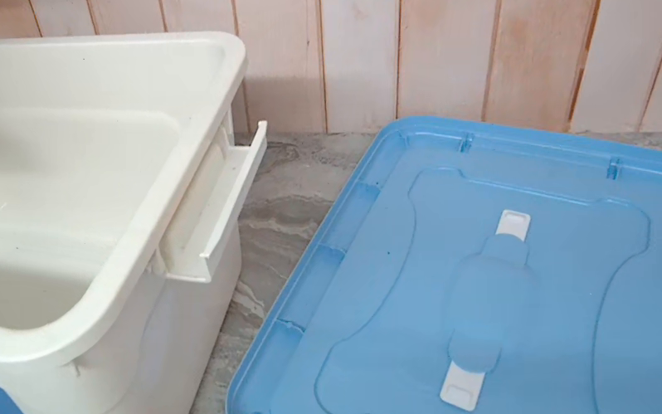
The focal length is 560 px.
shallower of the spot at pixel (x=295, y=18) and the spot at pixel (x=263, y=397) = The spot at pixel (x=263, y=397)
the spot at pixel (x=127, y=355) camera distance = 23.3 centimeters
camera range to the spot at pixel (x=234, y=57) = 31.9 centimeters
distance from camera to the spot at pixel (x=331, y=281) = 41.5 centimeters
